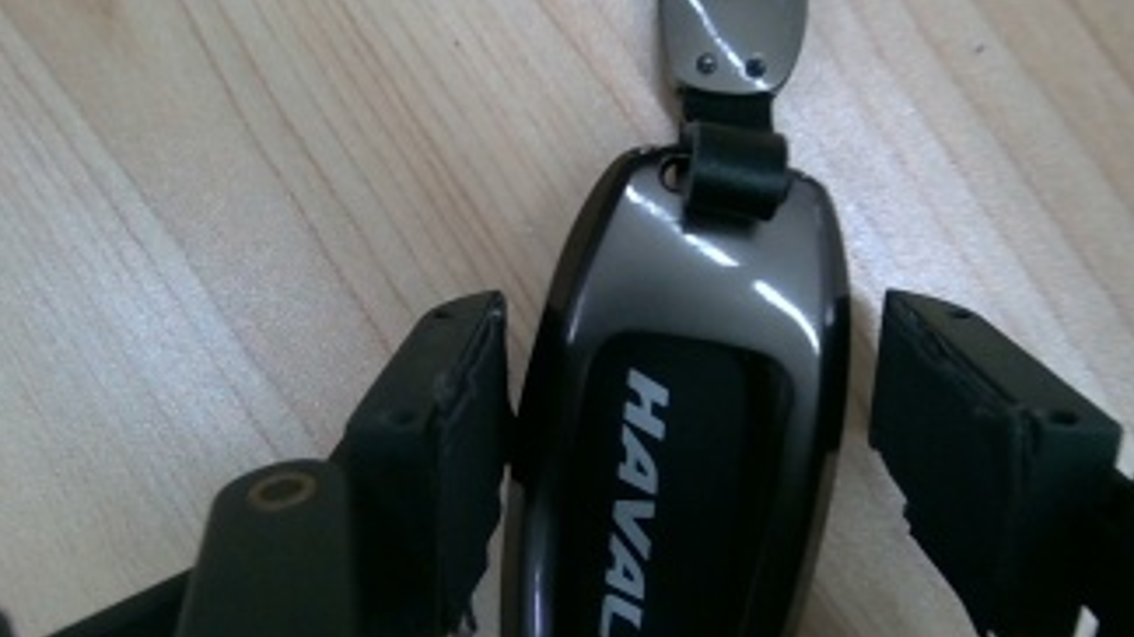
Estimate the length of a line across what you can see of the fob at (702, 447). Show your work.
True size ≈ 3.4 cm
Edges: (519, 424), (832, 464)
Size in the image = √((832 − 519)² + (464 − 424)²) = 316 px
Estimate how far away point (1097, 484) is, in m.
0.066
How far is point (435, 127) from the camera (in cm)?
11.4
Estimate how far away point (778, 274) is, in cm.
8.7
